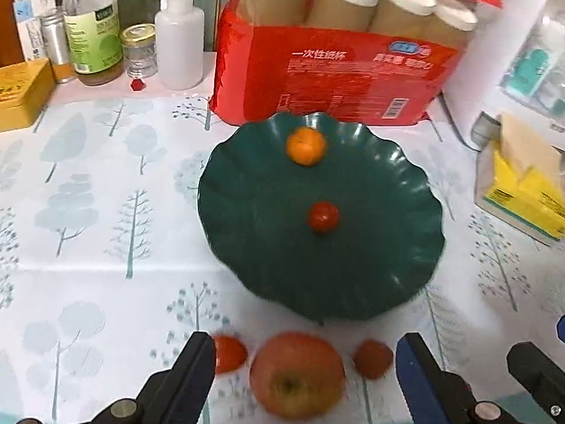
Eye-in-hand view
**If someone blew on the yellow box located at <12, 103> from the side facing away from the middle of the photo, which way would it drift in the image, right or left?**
right

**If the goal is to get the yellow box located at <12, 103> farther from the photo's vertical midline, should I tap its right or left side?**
right

